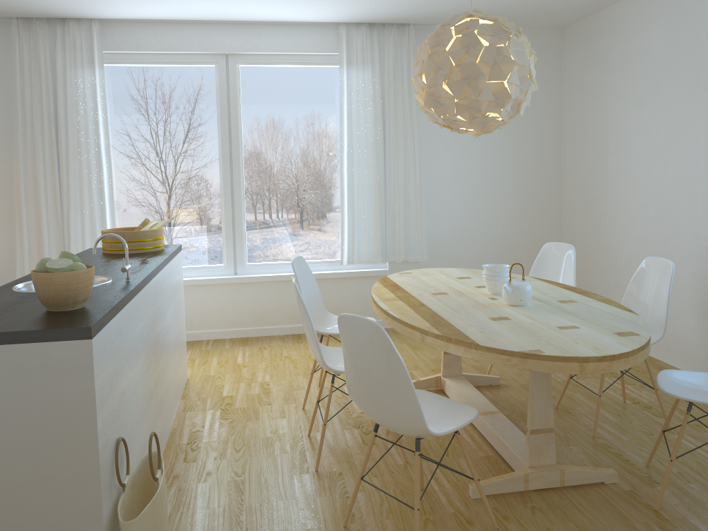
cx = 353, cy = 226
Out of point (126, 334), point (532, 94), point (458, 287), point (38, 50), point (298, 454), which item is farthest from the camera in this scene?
point (532, 94)

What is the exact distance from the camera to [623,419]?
3.43 meters

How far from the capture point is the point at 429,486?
2.74 meters

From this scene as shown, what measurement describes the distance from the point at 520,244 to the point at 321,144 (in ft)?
6.83

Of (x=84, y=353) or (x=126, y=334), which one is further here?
(x=126, y=334)

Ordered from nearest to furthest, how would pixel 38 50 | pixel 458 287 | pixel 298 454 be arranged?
pixel 298 454, pixel 458 287, pixel 38 50

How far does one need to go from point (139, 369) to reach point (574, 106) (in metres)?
4.44

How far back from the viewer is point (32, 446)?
189 centimetres

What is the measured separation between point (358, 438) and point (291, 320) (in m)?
2.29

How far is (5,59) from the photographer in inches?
193

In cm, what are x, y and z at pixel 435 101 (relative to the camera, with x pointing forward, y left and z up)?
(306, -41, 63)

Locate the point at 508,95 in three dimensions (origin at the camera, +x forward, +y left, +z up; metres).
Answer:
(2.95, -0.74, 0.63)

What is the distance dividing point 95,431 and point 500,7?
14.0ft

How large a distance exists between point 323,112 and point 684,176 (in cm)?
290

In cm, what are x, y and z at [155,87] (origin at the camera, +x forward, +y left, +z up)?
(521, 168, 119)

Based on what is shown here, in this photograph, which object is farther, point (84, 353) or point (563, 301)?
point (563, 301)

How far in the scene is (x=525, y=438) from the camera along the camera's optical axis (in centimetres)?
299

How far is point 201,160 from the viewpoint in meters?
5.31

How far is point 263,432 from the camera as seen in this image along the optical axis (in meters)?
3.37

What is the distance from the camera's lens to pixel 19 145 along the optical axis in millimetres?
4910

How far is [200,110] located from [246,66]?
56cm

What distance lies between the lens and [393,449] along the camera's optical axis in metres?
3.12

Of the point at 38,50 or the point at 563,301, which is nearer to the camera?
the point at 563,301
